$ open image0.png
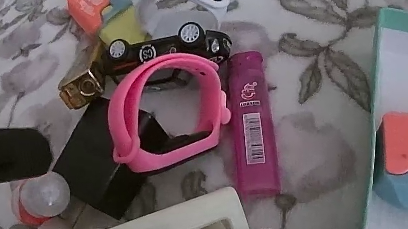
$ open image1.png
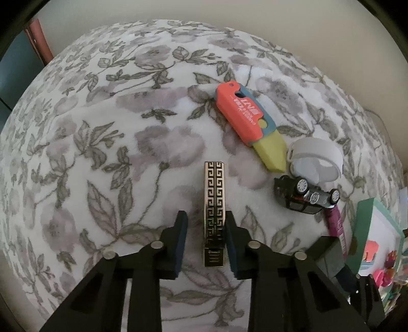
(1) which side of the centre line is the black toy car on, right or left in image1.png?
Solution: right
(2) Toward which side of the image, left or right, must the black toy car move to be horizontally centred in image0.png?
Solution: right
